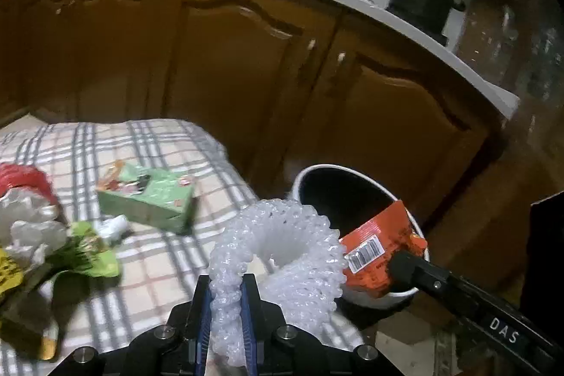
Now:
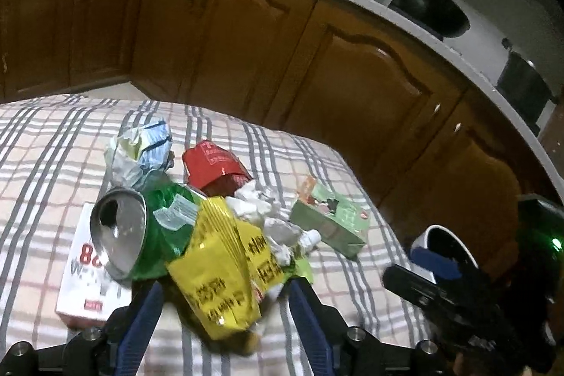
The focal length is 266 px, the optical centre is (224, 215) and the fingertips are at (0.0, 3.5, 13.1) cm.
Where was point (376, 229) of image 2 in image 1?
[220, 191]
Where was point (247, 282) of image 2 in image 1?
out of view
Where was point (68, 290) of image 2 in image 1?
out of view
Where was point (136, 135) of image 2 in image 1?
out of view
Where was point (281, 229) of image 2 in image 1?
[24, 230]
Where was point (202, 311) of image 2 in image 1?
out of view
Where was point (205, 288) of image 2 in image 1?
out of view
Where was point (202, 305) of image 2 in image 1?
out of view
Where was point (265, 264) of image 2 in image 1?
out of view
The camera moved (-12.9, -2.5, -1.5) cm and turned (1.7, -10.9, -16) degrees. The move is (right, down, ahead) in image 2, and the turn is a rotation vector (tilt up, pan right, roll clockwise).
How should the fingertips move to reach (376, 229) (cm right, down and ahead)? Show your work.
Match in image 1: (220, 191)
Lens distortion: too large to triangulate
Estimated depth ≈ 27.8 cm
Right of the camera ≈ 18.2 cm
Down from the camera ≈ 1.6 cm
Offset = (right, down, depth) − fingertips = (18.2, 1.6, 27.8) − (0.0, 3.5, 13.1) = (18.2, -1.9, 14.7) cm
Between the fingers? no
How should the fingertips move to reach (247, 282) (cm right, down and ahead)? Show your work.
Match in image 1: out of view, so can't triangulate
Estimated depth ≈ 12.7 cm
Right of the camera = (x − centre x) × depth / focal length = (247 − 224) × 12.7 / 266 = 1.1 cm
Down from the camera = (y − centre y) × depth / focal length = (282 − 215) × 12.7 / 266 = 3.2 cm
Offset = (right, down, depth) − fingertips = (1.1, 3.2, 12.7) − (0.0, 3.5, 13.1) = (1.1, -0.3, -0.4) cm
Between the fingers? yes
